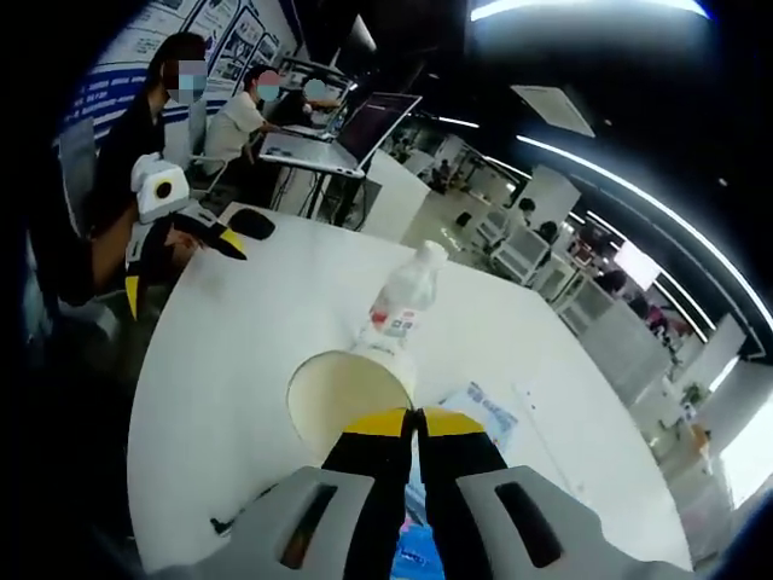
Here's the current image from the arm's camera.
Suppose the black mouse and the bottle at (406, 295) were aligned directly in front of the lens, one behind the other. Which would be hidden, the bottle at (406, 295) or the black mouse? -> the black mouse
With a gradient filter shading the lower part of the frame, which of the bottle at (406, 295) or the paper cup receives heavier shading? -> the paper cup
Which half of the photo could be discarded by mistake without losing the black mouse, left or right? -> right
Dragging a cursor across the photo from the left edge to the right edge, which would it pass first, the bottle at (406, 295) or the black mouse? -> the black mouse
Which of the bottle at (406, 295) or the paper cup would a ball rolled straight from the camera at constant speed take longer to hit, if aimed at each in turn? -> the bottle
